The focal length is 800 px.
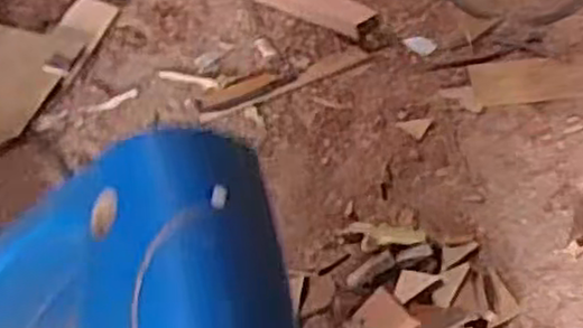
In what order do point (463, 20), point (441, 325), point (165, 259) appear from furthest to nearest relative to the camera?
point (463, 20) → point (441, 325) → point (165, 259)

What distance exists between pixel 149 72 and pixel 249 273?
0.493m

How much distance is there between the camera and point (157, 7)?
25.43 inches

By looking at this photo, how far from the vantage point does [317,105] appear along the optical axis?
23.26 inches

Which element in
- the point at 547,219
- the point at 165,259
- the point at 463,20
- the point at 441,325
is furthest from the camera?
the point at 463,20

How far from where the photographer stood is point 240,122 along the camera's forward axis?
1.935 ft

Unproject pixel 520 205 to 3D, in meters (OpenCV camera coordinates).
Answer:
(0.159, 0.029, 0.547)

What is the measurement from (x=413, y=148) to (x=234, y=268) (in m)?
0.439

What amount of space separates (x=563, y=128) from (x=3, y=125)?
406 millimetres

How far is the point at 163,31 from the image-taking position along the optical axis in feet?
2.087

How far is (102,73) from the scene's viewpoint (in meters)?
0.619

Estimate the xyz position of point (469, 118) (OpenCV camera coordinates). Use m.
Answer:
(0.130, -0.034, 0.579)

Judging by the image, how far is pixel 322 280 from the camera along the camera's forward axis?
1.719 feet

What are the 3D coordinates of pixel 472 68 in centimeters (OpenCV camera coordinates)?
(13.7, -7.2, 59.5)

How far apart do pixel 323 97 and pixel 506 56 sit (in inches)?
5.70

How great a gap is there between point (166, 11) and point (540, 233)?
33.6 centimetres

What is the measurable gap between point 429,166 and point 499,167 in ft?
0.163

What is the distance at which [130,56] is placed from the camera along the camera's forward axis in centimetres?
62.5

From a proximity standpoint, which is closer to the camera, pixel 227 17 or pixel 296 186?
pixel 296 186

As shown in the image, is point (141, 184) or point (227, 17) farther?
point (227, 17)

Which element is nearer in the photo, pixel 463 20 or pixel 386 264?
pixel 386 264

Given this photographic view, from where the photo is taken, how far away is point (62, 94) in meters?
0.609

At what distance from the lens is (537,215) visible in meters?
0.543
